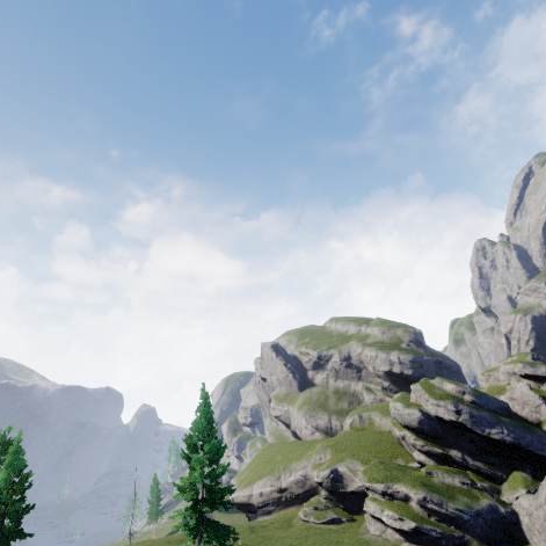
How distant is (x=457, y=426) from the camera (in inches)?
1851

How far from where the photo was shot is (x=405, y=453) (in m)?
52.6

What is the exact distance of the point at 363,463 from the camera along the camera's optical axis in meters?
52.7

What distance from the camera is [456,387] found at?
4965 centimetres

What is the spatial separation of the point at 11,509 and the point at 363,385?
59.5 metres

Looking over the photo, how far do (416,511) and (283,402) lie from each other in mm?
41736

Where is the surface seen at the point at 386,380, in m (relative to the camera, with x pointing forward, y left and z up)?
(74.75, -21.87, -20.67)

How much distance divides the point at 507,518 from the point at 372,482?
1334 cm

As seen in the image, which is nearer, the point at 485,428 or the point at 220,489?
the point at 220,489

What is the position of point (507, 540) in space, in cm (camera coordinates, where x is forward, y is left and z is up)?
(4075, -2353, -2683)

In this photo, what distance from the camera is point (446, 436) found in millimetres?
48264

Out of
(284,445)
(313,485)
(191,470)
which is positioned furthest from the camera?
(284,445)

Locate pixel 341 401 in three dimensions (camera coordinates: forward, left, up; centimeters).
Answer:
(7474, -1310, -2468)

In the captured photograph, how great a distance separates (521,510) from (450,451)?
7919 millimetres

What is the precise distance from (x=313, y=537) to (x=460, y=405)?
2272cm

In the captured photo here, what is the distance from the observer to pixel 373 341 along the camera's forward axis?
79468mm

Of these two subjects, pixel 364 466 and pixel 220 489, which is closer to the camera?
pixel 220 489

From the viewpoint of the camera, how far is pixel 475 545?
39.4 m

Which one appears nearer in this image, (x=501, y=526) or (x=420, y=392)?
(x=501, y=526)

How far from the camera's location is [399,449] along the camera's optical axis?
54.0 m

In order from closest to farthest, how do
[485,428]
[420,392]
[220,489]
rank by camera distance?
[220,489]
[485,428]
[420,392]

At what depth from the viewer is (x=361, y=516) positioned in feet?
164

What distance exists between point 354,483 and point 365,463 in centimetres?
303
